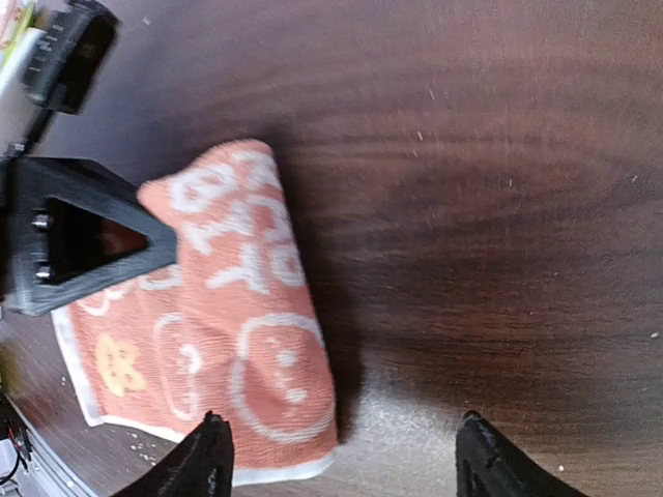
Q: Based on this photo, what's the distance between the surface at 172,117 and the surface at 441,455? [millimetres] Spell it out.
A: Two hundred eleven millimetres
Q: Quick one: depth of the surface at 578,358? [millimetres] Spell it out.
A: Ninety-eight millimetres
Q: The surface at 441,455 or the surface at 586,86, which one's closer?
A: The surface at 586,86
